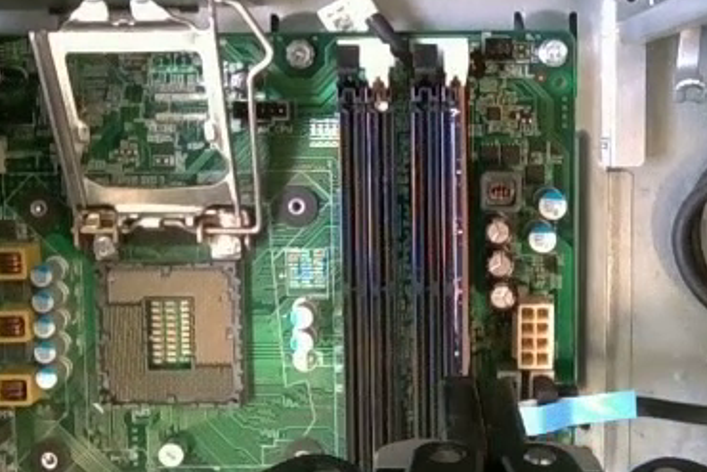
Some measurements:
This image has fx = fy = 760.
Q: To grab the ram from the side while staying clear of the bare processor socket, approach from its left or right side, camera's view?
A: Right
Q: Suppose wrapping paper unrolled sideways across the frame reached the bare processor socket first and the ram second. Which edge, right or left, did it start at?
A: Left
